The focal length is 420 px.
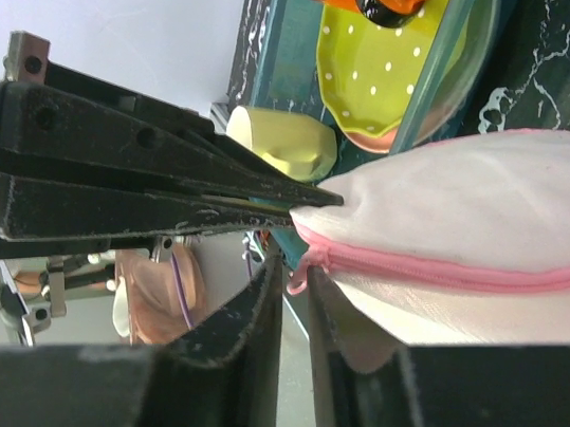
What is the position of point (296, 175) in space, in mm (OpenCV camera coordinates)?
(12, -37, 413)

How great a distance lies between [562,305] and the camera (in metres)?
0.137

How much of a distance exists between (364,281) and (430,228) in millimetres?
31

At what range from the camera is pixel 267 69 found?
0.464 metres

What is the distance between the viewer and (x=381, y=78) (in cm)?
38.1

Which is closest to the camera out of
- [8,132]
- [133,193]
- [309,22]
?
[8,132]

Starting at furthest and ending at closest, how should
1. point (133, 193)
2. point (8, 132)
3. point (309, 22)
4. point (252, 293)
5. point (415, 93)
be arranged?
point (309, 22), point (415, 93), point (133, 193), point (8, 132), point (252, 293)

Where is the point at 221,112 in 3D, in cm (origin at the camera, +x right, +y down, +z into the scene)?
(-12.6, -20.2, 82.9)

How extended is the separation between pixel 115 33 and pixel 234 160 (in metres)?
0.661

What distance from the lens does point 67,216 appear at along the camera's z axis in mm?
142

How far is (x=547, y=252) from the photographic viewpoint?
13.6 cm

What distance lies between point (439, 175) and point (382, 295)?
0.190ft

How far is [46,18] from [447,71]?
649mm

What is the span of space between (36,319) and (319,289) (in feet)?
2.767

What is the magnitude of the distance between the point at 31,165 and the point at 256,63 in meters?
0.576

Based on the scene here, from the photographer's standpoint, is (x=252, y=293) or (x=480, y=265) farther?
(x=480, y=265)

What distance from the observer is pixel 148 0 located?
2.301 ft

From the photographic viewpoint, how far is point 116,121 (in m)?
0.145

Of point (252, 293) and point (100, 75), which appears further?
point (100, 75)

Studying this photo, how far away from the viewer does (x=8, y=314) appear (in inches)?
28.99

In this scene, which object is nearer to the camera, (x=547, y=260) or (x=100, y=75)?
(x=547, y=260)

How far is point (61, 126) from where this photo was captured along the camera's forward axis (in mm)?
137

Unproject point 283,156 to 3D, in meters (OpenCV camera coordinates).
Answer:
(-0.001, -0.056, 0.413)
